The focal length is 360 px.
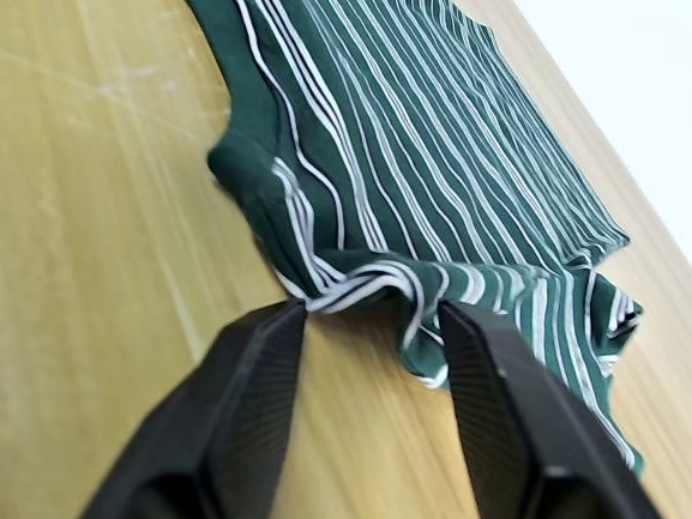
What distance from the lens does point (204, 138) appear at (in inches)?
5.10

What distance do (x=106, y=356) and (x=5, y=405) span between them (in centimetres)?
2.0

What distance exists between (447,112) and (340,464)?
231 mm

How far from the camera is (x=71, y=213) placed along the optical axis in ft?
0.305

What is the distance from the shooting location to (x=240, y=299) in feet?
0.355

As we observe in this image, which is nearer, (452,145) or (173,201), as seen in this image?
(173,201)

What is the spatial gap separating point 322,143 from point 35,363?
0.117m

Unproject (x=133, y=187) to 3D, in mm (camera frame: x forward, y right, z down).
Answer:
(106, -62, -21)

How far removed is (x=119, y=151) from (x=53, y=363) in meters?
0.063

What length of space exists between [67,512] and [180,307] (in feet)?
0.163

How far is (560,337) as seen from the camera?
20.0cm

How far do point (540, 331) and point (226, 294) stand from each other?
0.162 m

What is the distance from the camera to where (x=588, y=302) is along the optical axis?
222 millimetres

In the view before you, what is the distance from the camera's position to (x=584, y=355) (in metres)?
0.210

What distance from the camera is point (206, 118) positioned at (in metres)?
0.135

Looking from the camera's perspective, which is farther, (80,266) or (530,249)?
(530,249)

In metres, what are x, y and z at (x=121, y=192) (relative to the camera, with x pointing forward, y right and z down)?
(0.103, -0.064, -0.019)

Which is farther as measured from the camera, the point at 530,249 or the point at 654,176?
the point at 654,176

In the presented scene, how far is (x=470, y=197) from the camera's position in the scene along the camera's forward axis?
0.730ft

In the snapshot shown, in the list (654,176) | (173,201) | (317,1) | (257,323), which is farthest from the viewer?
(654,176)

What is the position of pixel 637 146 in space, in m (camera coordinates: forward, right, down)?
(0.595, 0.456, -0.175)

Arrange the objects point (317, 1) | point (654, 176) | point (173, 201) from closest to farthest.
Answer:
point (173, 201) → point (317, 1) → point (654, 176)

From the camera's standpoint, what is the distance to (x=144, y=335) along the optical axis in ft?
0.294
